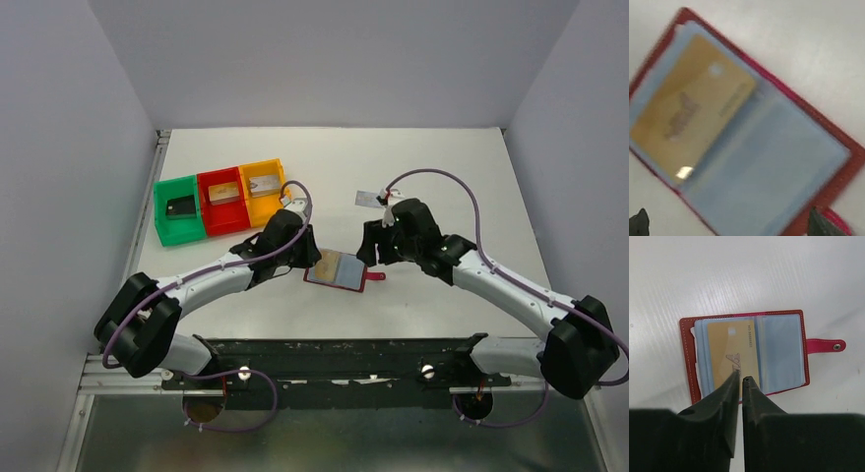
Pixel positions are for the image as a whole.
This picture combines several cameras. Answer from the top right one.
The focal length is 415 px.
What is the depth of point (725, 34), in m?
0.270
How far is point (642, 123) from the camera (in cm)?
28.5
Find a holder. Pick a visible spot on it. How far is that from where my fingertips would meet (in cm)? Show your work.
Where the fingertips would meet: at (727, 224), depth ~ 14.9 cm
Holder: at (736, 163), depth ~ 26.8 cm
Forward = object depth - fingertip depth = 26.8 - 14.9 = 11.9 cm
Right of the fingertips ~ 0.1 cm
Down from the fingertips ~ -2.4 cm
Total distance = sqrt(forward**2 + right**2 + down**2) = sqrt(11.9**2 + 0.1**2 + (-2.4)**2) = 12.1 cm
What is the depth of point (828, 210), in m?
0.252
